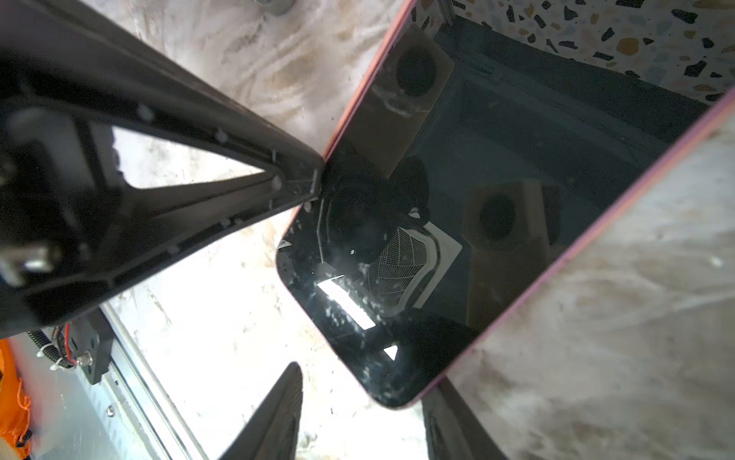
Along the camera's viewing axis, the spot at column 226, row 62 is 126 millimeters out.
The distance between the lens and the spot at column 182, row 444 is 196 millimeters.
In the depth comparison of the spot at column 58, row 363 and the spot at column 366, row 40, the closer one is the spot at column 366, row 40.
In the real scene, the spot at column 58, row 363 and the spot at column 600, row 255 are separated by 494 millimeters, point to point.
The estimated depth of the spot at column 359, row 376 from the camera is 87 millimeters.
